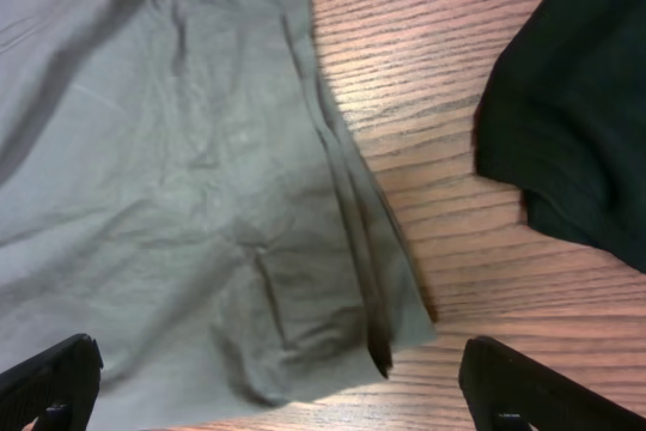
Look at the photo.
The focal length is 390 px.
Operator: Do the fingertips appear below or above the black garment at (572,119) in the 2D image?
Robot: below
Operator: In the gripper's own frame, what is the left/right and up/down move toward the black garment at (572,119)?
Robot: 5.1 inches right and 1.5 inches up
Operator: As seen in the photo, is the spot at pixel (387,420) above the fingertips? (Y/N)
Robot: N
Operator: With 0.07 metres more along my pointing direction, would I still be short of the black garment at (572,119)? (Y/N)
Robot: Y
